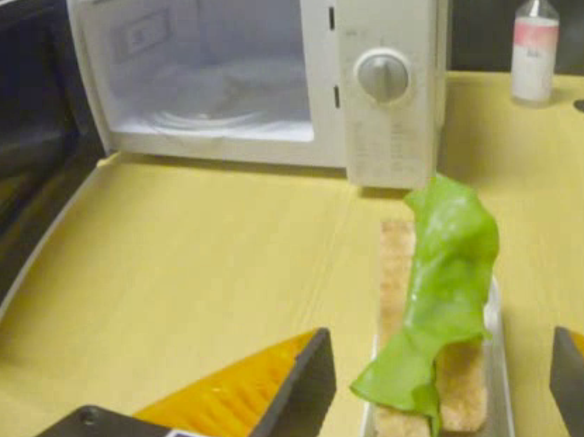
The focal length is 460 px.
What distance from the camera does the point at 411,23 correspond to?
301 mm

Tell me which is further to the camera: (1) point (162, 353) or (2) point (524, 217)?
(2) point (524, 217)

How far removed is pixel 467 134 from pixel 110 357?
1.528 feet

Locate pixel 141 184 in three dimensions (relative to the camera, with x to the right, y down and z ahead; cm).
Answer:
(-18.2, -3.7, 51.2)

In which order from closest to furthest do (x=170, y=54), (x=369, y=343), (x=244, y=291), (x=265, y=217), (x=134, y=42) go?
(x=369, y=343)
(x=244, y=291)
(x=265, y=217)
(x=134, y=42)
(x=170, y=54)

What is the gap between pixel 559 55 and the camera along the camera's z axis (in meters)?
0.58

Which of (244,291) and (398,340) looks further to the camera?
(244,291)

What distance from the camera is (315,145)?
0.45 m

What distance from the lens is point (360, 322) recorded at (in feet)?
1.05

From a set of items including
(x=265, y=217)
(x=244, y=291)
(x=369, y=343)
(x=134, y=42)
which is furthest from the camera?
(x=134, y=42)

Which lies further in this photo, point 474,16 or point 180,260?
point 474,16

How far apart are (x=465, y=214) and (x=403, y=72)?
207 millimetres

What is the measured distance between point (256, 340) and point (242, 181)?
220 millimetres

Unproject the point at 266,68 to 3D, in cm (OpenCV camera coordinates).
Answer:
(-4.6, -23.8, 61.1)

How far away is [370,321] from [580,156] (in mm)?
327

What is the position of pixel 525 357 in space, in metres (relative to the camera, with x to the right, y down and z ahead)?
(0.147, 0.114, 0.261)

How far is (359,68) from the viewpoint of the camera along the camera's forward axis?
34.1 centimetres

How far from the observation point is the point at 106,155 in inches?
21.73

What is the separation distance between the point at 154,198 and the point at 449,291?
392mm

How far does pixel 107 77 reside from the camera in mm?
498

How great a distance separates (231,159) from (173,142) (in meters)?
0.08

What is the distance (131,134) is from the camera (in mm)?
527

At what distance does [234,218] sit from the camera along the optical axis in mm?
440
